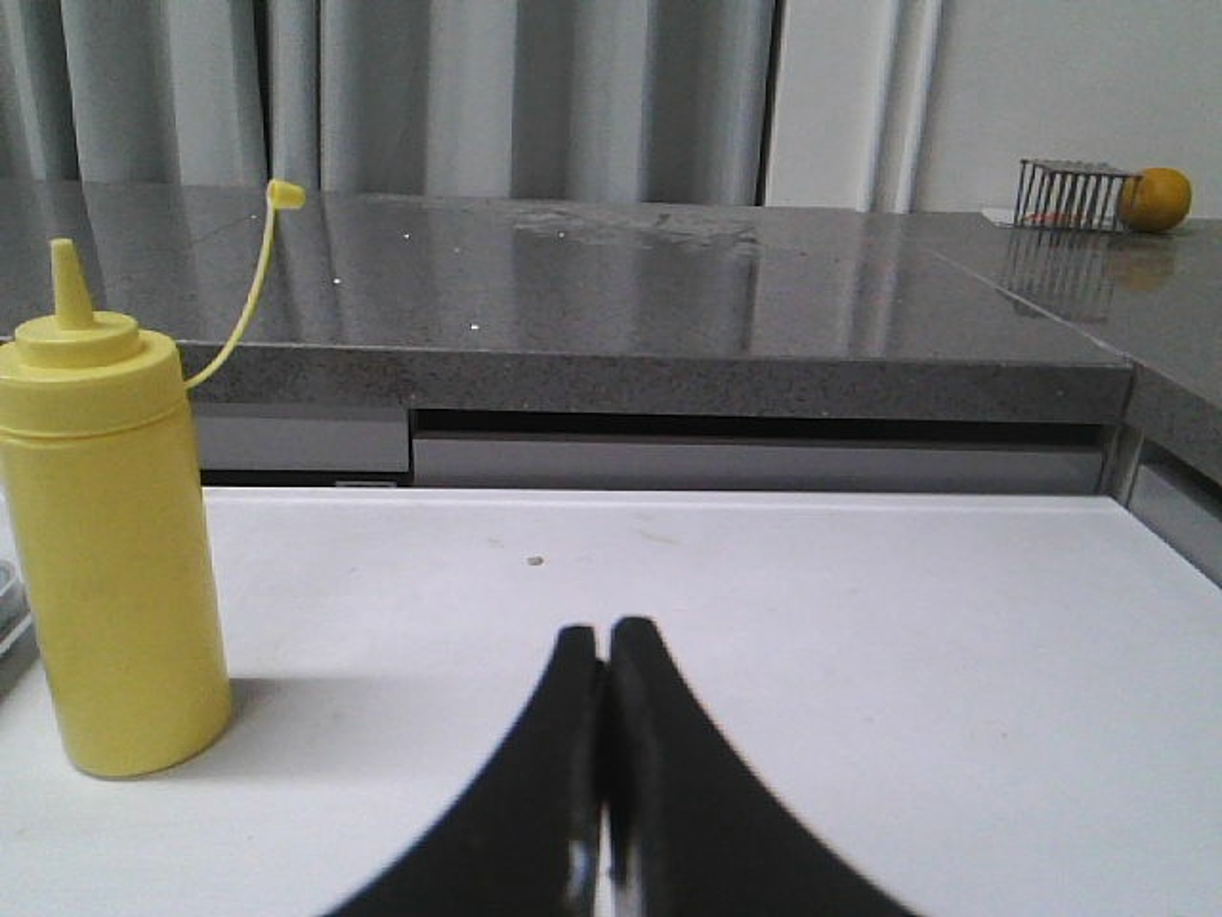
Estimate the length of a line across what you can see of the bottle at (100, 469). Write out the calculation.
True size ≈ 19.8 cm
Edge pixels: (69, 241), (141, 771)
Size in pixels = √((141 - 69)² + (771 - 241)²) = 535 px
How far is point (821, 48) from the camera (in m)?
1.116
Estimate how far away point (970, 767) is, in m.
0.391
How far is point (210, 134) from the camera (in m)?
1.115
